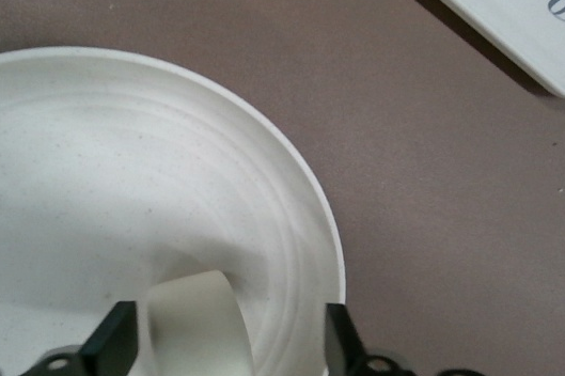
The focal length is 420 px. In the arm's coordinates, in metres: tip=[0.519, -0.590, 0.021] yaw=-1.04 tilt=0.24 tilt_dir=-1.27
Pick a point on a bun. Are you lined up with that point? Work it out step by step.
Bun: pixel (201, 350)
Going straight down, the gripper lands at: (230, 335)
Gap right in the picture ≈ -0.013 m
Gap up in the picture ≈ 0.004 m
Picture right, in the arm's axes = (cos(yaw), sin(yaw)) = (cos(-1.04), sin(-1.04)) = (0.506, -0.862)
Picture up, in the arm's axes = (-sin(yaw), cos(yaw)) = (0.862, 0.506)
Move = gap right × picture right + gap up × picture up = -0.013 × (0.506, -0.862) + 0.004 × (0.862, 0.506) = (-0.003, 0.013) m
Target = tip + move = (0.519, -0.590) + (-0.003, 0.013) = (0.516, -0.577) m
Distance to move = √((-0.003)² + 0.013²) = 0.013 m
Lined up (within 0.02 m)? 0.013 < 0.02, so yes
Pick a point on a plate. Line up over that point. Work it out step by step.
Plate: pixel (73, 186)
Going straight down, the gripper lands at: (230, 335)
Gap right in the picture ≈ -0.057 m
Gap up in the picture ≈ 0.060 m
Picture right, in the arm's axes = (cos(yaw), sin(yaw)) = (cos(-1.04), sin(-1.04)) = (0.506, -0.862)
Picture up, in the arm's axes = (-sin(yaw), cos(yaw)) = (0.862, 0.506)
Move = gap right × picture right + gap up × picture up = -0.057 × (0.506, -0.862) + 0.060 × (0.862, 0.506) = (0.023, 0.079) m
Target = tip + move = (0.519, -0.590) + (0.023, 0.079) = (0.542, -0.511) m
Distance to move = √(0.023² + 0.079²) = 0.082 m
Lined up already (within 0.02 m)? 0.082 ≥ 0.02, so no
